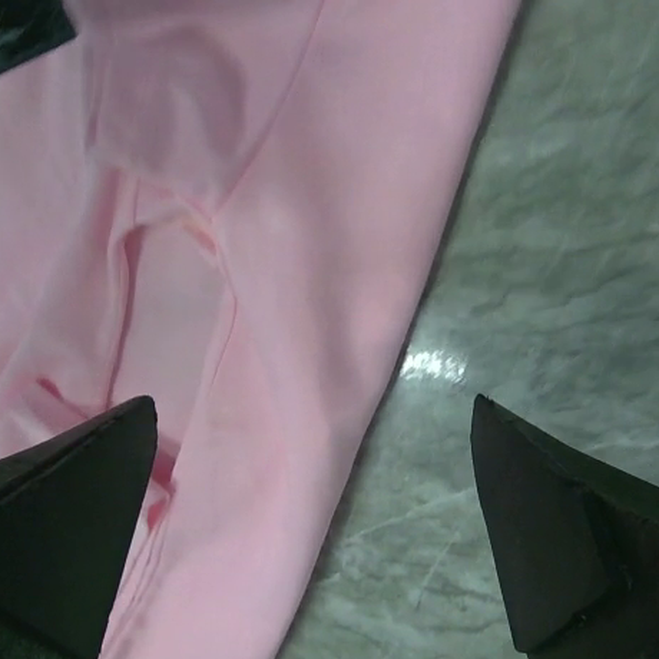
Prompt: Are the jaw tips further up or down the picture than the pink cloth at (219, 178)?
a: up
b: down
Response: b

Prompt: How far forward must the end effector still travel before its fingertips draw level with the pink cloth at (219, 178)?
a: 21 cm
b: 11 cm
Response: b

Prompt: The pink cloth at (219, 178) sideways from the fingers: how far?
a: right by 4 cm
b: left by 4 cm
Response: b

